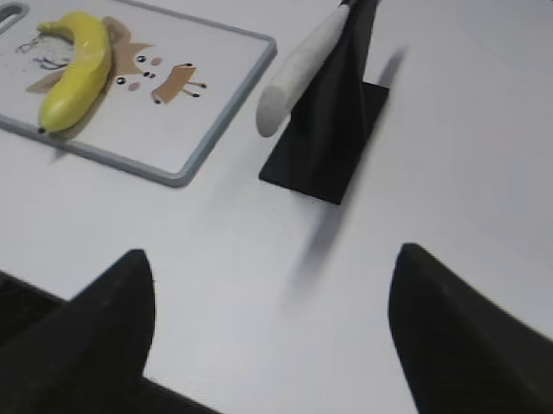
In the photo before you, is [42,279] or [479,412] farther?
[42,279]

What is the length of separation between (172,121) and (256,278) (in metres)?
0.185

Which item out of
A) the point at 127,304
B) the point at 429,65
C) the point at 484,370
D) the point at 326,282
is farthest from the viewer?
the point at 429,65

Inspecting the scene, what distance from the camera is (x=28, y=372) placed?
71 mm

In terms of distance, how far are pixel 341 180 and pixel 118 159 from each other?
202 millimetres

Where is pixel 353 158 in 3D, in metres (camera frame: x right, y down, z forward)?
(0.070, -0.044, 0.438)

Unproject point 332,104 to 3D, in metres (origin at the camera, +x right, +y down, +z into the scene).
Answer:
(0.045, -0.082, 0.383)

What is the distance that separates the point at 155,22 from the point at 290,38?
15.9 centimetres

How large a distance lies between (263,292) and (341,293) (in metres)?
0.059

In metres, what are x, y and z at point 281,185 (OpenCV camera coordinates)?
(0.004, -0.019, 0.424)

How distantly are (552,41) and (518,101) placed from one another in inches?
4.41

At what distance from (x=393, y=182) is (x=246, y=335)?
184mm

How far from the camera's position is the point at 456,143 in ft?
1.469

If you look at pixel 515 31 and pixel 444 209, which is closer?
pixel 444 209

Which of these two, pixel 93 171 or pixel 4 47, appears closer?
pixel 93 171

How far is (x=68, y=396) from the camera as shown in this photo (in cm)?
7.4

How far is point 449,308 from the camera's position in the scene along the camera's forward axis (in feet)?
0.295

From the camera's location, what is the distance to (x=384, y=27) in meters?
0.548

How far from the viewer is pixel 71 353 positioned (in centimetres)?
7.7

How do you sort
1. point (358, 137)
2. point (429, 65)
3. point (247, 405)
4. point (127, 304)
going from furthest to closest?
1. point (429, 65)
2. point (358, 137)
3. point (247, 405)
4. point (127, 304)

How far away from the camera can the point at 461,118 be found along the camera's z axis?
46.6 centimetres

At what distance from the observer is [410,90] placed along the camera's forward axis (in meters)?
0.490

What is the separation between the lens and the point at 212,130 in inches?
17.92
